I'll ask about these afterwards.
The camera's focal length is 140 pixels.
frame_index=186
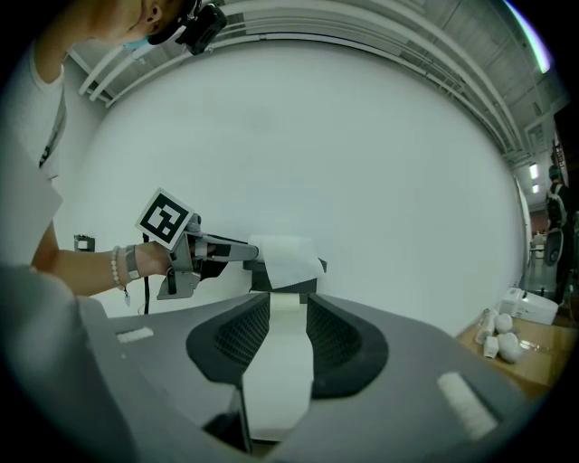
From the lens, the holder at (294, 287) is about 281 mm away.
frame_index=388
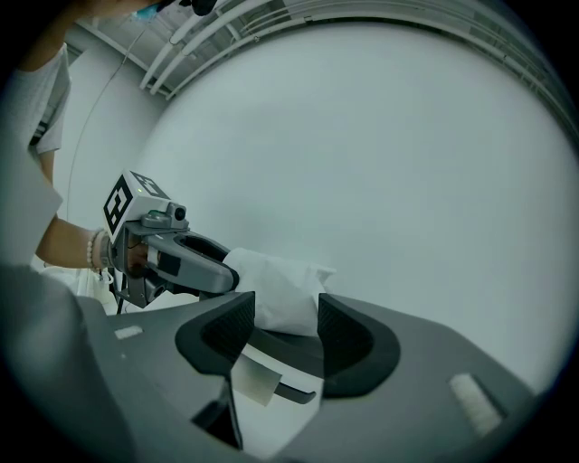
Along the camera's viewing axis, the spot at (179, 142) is 338 mm out.
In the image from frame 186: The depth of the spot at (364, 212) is 350 mm.
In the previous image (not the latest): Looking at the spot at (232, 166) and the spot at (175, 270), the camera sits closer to the spot at (175, 270).
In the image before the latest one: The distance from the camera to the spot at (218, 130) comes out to 365 mm.
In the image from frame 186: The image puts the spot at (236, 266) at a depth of 320 mm.
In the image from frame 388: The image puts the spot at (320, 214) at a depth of 165 mm.
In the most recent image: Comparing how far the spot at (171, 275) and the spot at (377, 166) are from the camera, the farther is the spot at (377, 166).
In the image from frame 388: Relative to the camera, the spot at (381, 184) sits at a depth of 145 mm.
